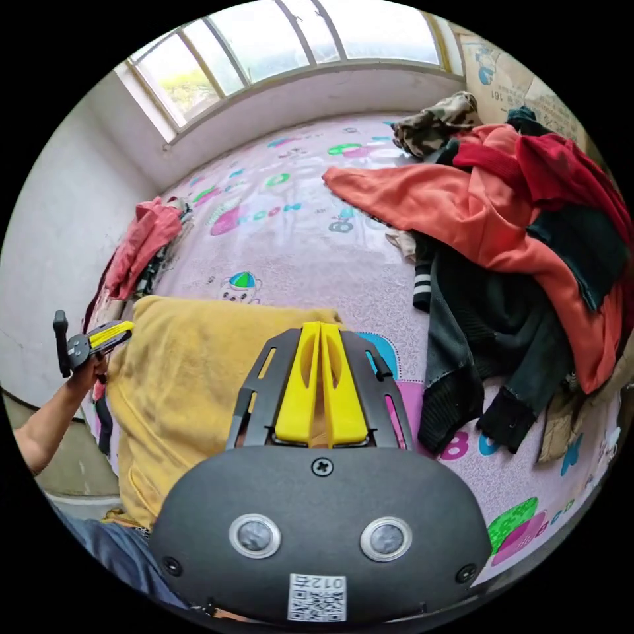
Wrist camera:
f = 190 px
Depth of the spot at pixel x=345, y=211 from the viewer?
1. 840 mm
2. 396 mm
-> 2
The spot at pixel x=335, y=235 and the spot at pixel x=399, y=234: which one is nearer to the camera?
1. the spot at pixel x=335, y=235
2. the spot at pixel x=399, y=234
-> 2
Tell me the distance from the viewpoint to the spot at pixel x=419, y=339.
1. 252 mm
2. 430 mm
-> 1
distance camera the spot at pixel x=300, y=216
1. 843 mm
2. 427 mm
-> 2
